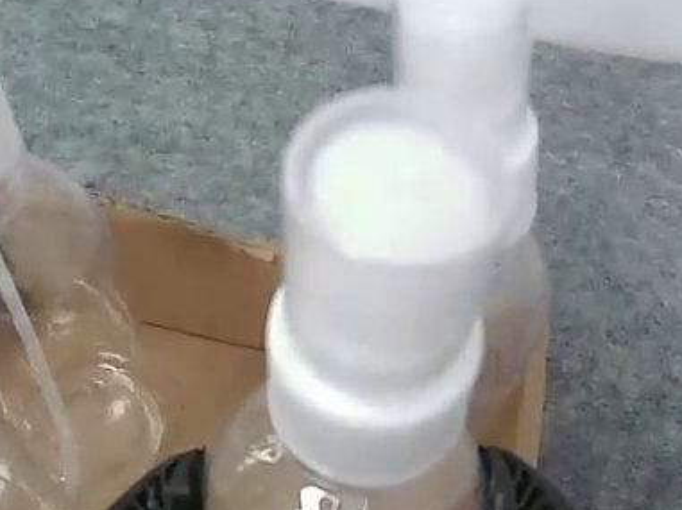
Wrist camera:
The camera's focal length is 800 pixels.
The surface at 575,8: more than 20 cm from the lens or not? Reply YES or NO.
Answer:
YES
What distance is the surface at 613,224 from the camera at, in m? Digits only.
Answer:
0.327
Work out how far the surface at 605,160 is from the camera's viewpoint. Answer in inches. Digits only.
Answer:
13.7
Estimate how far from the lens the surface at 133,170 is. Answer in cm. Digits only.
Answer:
35.8
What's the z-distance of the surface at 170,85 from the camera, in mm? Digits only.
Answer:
390
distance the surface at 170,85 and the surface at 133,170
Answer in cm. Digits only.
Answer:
5.4
